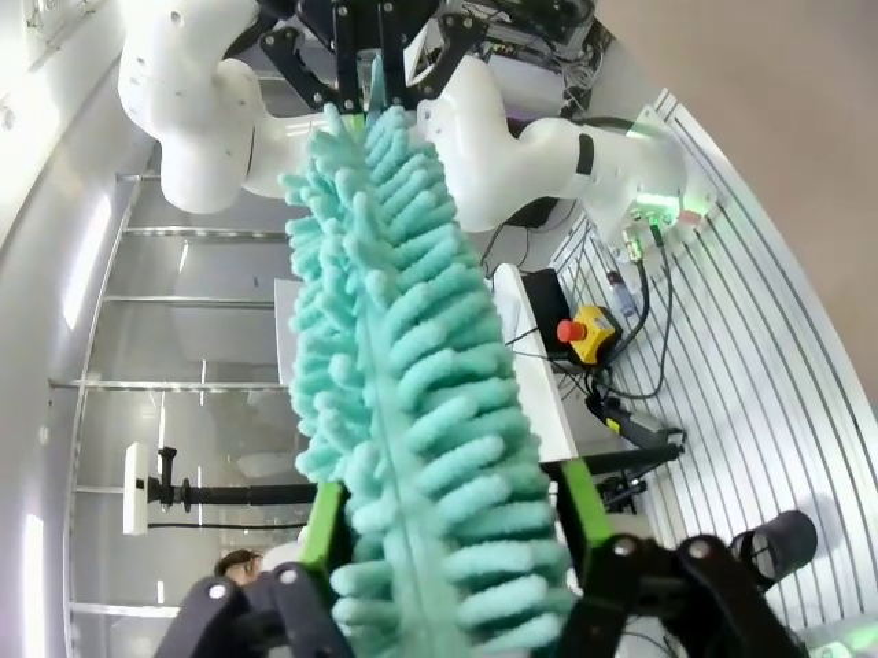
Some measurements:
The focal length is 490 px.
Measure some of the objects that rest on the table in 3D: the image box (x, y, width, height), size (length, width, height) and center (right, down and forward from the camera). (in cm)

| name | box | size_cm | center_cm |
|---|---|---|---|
| black cylinder | [583, 443, 100, 33] | [2.7, 1.3, 24.3] | [28.7, 15.5, 56.0] |

